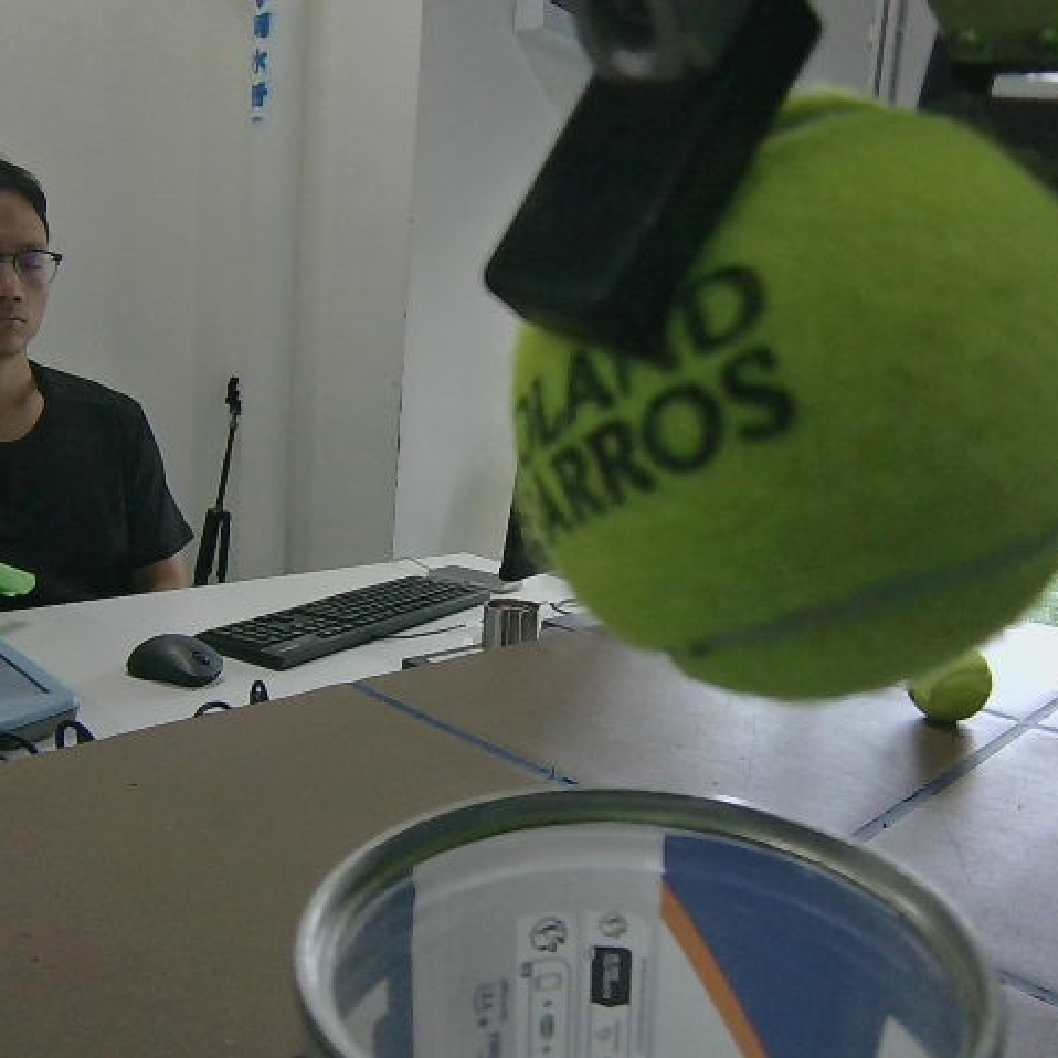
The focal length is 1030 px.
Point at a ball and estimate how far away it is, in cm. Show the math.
Pixel: (811, 502)
Endpoints: (698, 259), (1005, 625)
Apparent size = √((1005 - 698)² + (625 - 259)²) = 478 px
Physical size ≈ 5.8 cm
Depth = focal length · physical size / apparent size = 1030 · 5.8 / 478 = 12.5 cm
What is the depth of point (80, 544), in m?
1.499
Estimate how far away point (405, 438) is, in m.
2.513
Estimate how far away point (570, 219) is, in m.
0.119
